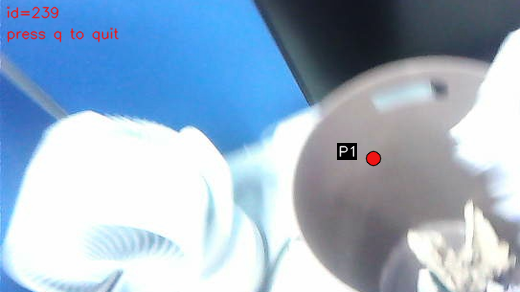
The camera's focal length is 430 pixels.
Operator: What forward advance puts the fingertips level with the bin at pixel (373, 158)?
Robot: approximately 288 millimeters
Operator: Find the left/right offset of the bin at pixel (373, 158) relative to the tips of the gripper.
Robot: right by 66 millimeters
